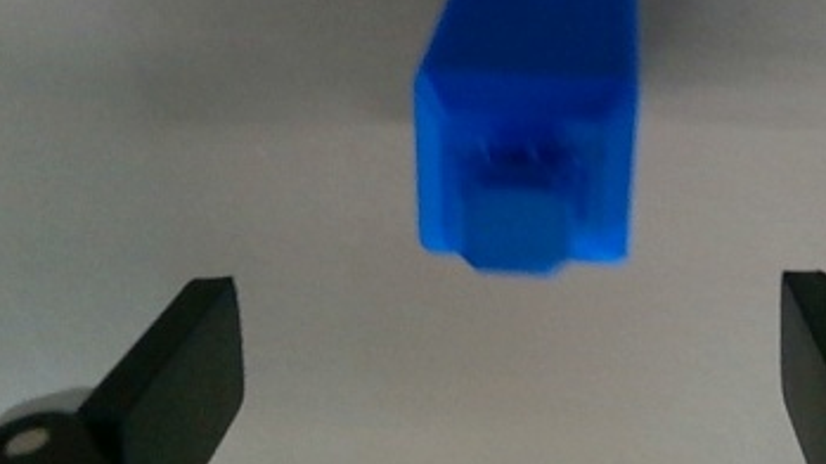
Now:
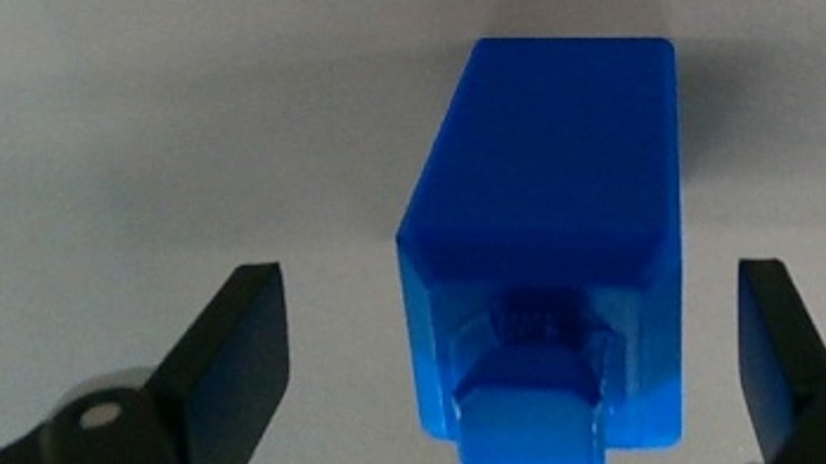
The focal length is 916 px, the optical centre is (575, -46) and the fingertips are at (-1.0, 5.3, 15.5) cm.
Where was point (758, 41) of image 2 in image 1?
out of view
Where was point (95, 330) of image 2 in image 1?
[111, 191]
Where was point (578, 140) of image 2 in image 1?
[558, 22]
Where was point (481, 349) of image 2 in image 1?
[478, 167]
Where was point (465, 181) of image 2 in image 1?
[468, 44]
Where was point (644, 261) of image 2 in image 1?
[611, 102]
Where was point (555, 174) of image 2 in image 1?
[539, 43]
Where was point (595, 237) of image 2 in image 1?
[573, 85]
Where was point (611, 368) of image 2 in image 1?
[578, 188]
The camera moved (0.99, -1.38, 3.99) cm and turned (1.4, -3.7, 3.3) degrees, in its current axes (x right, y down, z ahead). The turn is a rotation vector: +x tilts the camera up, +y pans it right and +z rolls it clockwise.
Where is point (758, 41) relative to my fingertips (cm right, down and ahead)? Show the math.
In image 1: out of view, so can't triangulate
Estimated depth ~ 20.4 cm
Right of the camera = (x - centre x) * depth / focal length = (758 - 575) * 20.4 / 916 = 4.1 cm
Down from the camera = (y - centre y) * depth / focal length = (41 - (-46)) * 20.4 / 916 = 1.9 cm
Offset = (right, down, depth) - fingertips = (4.1, 1.9, 20.4) - (-1.0, 5.3, 15.5) = (5.1, -3.4, 4.9) cm
Between the fingers? no
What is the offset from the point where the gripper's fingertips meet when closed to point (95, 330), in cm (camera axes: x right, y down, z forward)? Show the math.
In image 1: (111, 191)
Lens distortion: small
Corrected for the turn = (111, 191) rotated by (-1.4, 3.7, -3.3) degrees = (195, 232)
Parallax in x = 195 - 95 = 100 px
Pixels from centre = 195 - 575 = -380 px
Depth = (focal length * move right - pixels from centre * move ahead) / parallax = (916 * 0.99 - (-380) * 3.99) / 100 = (906.84 - (-1516.2)) / 100 = 2423.04 / 100 = 24.2 cm
Right of the camera ~ -12.8 cm
Down from the camera ~ 10.1 cm
Offset = (right, down, depth) - fingertips = (-12.8, 10.1, 24.2) - (-1.0, 5.3, 15.5) = (-11.8, 4.8, 8.7) cm
Between the fingers? no
